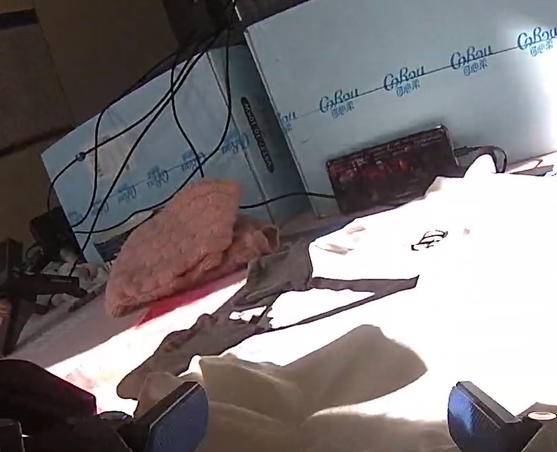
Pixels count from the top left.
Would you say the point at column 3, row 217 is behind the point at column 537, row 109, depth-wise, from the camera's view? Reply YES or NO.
YES

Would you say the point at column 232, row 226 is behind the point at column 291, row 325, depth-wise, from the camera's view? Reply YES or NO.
YES

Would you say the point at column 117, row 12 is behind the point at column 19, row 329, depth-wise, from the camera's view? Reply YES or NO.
YES

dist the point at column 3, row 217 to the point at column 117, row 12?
161.7 cm

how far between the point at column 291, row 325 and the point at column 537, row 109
40.1 cm

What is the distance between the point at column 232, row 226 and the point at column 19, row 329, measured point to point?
40.4 cm

